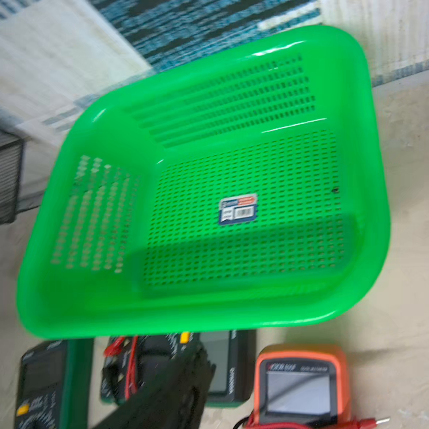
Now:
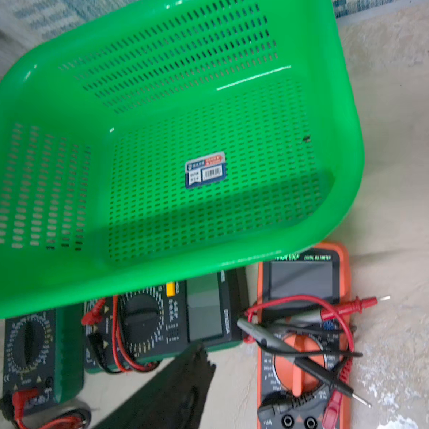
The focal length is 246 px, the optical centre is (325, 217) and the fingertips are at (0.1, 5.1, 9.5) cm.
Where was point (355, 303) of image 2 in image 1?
[353, 425]
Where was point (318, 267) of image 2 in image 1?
[315, 379]
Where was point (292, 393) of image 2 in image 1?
out of view
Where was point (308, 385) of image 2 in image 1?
out of view
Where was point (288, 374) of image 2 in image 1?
out of view
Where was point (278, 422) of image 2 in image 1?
out of view
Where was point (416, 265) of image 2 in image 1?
[418, 365]
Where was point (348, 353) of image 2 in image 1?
out of view
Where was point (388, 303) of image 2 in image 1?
[392, 409]
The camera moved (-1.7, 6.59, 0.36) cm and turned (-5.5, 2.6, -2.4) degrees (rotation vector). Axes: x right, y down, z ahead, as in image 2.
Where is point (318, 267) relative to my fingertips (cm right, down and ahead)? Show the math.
In image 1: (315, 379)
Lens distortion: small, but non-square pixels can throw off triangulation
Depth ≈ 21.5 cm
Right of the camera ≈ -0.6 cm
Down from the camera ≈ 4.0 cm
From the fingertips = (right, down, depth) - fingertips = (-0.6, 4.0, 21.5) - (0.1, 5.1, 9.5) = (-0.7, -1.1, 12.0) cm
Between the fingers? no
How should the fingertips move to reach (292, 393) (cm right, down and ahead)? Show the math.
In image 1: out of view, so can't triangulate
Depth ≈ 20.6 cm
Right of the camera ≈ -2.8 cm
Down from the camera ≈ 13.7 cm
From the fingertips = (right, down, depth) - fingertips = (-2.8, 13.7, 20.6) - (0.1, 5.1, 9.5) = (-2.9, 8.6, 11.1) cm
Between the fingers? no
